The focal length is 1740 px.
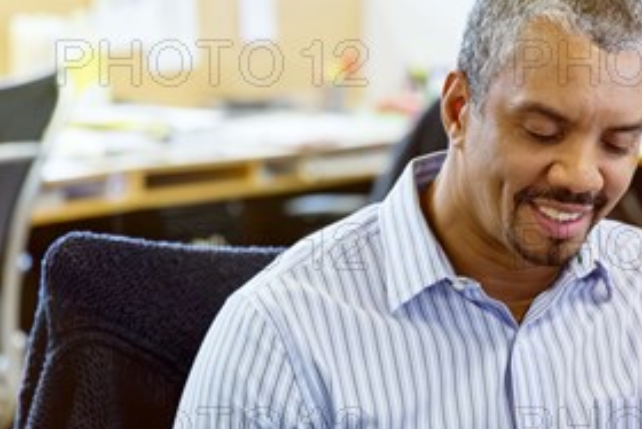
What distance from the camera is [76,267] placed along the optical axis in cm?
128

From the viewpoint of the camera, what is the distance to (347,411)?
1251 mm

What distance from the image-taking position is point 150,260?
4.28 ft

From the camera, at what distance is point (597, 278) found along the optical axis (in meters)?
1.35

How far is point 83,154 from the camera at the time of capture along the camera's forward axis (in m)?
3.52

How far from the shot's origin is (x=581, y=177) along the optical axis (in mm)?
1198

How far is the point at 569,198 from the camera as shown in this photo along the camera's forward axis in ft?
3.96

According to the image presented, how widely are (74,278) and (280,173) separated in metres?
2.49

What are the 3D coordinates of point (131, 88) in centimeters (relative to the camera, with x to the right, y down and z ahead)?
(-51, -34, 473)

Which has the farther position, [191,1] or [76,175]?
[191,1]

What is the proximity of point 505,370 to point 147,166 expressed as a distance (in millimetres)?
2223

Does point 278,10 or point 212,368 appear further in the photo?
point 278,10

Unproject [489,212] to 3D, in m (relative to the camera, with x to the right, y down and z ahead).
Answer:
(0.12, 0.00, 1.26)

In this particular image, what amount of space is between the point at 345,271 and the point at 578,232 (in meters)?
0.18

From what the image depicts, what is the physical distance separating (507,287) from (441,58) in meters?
3.14

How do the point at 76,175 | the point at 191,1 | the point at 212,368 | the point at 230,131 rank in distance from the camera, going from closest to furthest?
the point at 212,368
the point at 76,175
the point at 230,131
the point at 191,1

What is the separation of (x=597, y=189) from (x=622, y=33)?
11cm

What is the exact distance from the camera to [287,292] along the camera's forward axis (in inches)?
49.6

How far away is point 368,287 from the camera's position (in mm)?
1299

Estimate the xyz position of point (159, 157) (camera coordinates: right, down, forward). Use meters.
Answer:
(-0.33, -0.12, 3.56)

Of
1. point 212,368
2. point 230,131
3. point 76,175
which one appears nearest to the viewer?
point 212,368

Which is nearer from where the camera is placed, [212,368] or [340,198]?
[212,368]

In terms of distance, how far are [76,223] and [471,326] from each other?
91.7 inches
